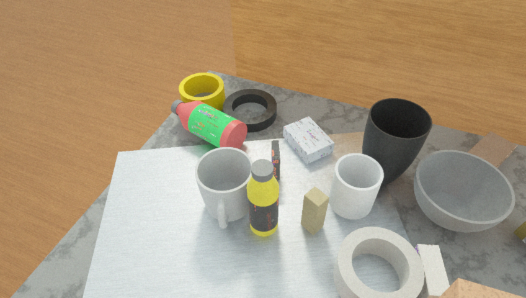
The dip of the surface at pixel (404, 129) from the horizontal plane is 85 deg.
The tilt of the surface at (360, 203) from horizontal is 90 deg.
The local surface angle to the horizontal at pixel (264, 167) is 0 deg.
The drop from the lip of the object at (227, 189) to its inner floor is 8.2 centimeters.
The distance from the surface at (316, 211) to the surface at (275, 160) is 12.3 centimeters.
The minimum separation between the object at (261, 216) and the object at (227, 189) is 0.6 centimeters.
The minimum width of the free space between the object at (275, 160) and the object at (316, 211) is 8.8 centimeters.
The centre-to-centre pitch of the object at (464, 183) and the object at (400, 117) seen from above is 12.2 centimeters.
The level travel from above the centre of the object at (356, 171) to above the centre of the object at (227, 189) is 20.7 centimeters.
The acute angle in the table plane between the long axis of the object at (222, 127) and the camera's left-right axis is 36 deg.
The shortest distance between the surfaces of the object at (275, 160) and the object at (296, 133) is 4.2 centimeters.
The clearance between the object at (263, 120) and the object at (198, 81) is 0.5 centimeters.
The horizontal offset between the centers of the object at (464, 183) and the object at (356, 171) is 15.8 centimeters.
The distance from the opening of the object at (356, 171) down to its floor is 7.9 centimeters.
